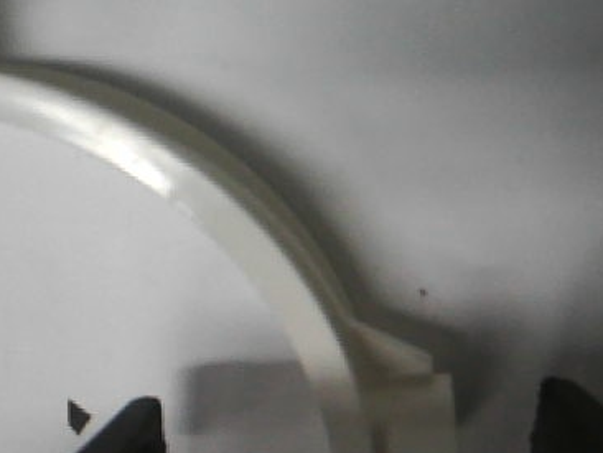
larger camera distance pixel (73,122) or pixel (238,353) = pixel (238,353)
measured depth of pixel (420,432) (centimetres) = 12
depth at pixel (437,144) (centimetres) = 13
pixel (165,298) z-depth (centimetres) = 14
